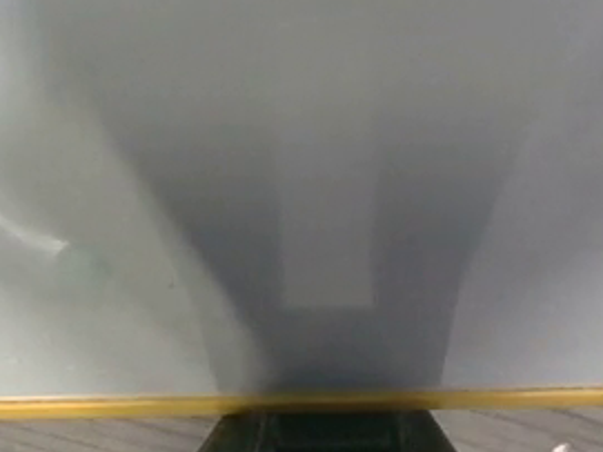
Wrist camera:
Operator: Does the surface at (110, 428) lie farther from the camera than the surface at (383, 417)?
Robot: Yes.
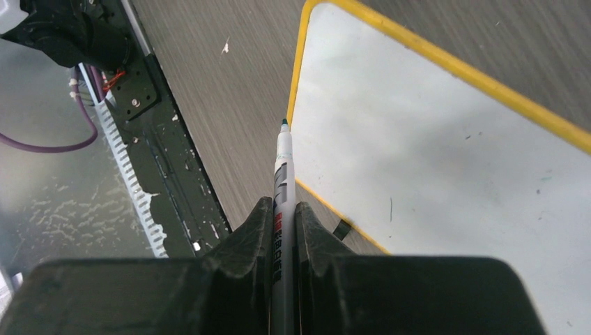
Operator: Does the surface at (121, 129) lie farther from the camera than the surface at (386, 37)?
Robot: Yes.
